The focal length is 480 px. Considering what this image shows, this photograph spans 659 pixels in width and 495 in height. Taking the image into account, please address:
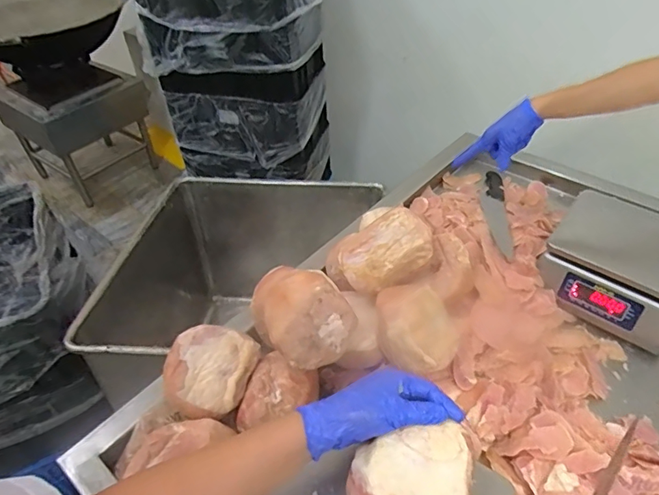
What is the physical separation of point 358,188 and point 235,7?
0.64 metres

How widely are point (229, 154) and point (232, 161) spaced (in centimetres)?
3.4

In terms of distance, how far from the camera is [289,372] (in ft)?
2.23

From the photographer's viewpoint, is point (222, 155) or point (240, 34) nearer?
point (240, 34)

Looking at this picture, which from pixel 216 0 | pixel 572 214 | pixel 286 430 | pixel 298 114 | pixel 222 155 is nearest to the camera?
pixel 286 430

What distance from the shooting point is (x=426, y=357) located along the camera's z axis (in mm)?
684

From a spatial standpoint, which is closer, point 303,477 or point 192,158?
point 303,477

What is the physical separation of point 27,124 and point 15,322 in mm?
1747

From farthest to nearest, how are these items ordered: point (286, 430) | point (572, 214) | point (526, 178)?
1. point (526, 178)
2. point (572, 214)
3. point (286, 430)

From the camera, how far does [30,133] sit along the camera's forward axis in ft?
7.92

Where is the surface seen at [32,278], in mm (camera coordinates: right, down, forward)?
(-849, 88, 1400)

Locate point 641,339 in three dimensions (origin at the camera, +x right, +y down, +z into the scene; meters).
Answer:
(0.497, 0.146, 0.748)

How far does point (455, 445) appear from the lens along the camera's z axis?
47.4cm

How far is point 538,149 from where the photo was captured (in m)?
1.44

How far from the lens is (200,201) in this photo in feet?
4.82

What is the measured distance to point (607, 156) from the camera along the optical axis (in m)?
1.36

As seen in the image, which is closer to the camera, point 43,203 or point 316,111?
point 43,203

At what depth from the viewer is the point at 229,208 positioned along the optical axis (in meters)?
1.50

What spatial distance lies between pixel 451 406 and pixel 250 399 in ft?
0.92

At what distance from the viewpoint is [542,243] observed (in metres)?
0.84

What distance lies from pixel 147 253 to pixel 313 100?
0.76 meters

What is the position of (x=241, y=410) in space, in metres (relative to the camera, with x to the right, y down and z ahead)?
(-0.117, 0.217, 0.644)

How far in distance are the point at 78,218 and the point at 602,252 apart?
7.747 feet
